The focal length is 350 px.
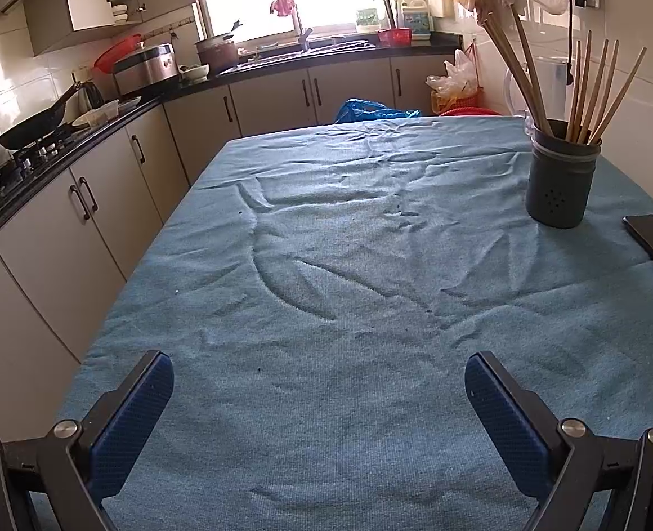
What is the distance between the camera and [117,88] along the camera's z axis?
4.320ft

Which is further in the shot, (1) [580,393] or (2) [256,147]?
(2) [256,147]

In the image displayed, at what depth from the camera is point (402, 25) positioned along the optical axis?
151.7 cm

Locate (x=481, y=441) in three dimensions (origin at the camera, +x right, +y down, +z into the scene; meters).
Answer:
(0.092, 0.105, 0.172)

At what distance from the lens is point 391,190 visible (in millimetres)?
414

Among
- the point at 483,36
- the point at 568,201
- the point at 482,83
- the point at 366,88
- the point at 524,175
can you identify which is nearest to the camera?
the point at 568,201

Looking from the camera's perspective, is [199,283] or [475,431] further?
[199,283]

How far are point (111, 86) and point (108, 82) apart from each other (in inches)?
1.55

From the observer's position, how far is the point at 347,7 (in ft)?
5.202

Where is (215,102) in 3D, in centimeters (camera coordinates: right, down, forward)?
(-51.1, -75.0, 141.2)

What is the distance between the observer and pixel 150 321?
28.8cm

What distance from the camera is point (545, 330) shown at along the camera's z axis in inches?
8.79

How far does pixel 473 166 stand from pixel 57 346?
1.073 metres

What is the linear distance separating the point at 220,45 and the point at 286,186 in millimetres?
1581

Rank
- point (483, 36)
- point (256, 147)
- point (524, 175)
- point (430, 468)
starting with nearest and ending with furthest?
point (430, 468), point (524, 175), point (256, 147), point (483, 36)

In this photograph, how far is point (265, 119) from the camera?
147.5 centimetres

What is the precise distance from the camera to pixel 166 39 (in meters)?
1.598

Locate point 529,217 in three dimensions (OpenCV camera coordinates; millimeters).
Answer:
(227, -52, 336)

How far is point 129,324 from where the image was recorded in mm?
288

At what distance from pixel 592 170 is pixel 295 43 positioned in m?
1.869

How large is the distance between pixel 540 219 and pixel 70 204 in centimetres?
114.9

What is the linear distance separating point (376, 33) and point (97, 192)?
1592mm
